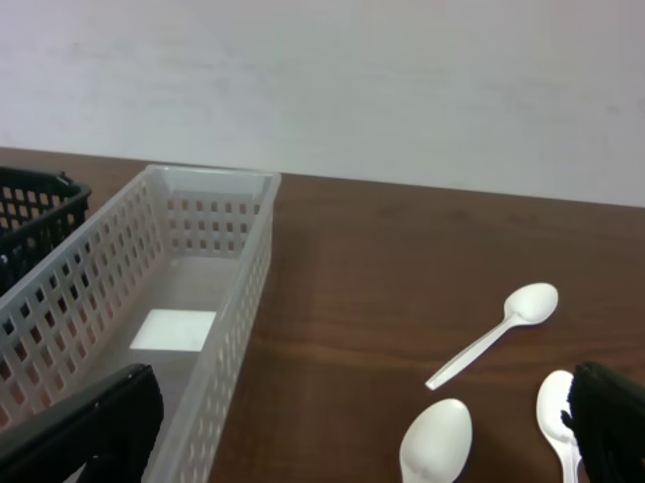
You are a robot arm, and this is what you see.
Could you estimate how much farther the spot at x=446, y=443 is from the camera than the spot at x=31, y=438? 20.0 cm.
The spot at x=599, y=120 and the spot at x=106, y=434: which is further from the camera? The spot at x=599, y=120.
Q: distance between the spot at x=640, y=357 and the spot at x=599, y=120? 33.4 cm.
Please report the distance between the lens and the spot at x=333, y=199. 56.6 cm.
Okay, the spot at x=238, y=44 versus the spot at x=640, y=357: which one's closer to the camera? The spot at x=640, y=357.
